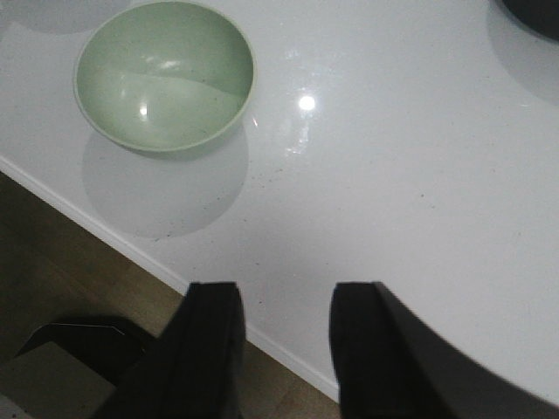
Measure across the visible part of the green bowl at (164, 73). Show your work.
Real span ~ 12.8 cm
Edges: (76, 77), (252, 77)
Apparent span = 252 - 76 = 176 px
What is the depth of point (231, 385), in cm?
8.3
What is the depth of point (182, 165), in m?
0.359
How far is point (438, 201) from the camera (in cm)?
35.6
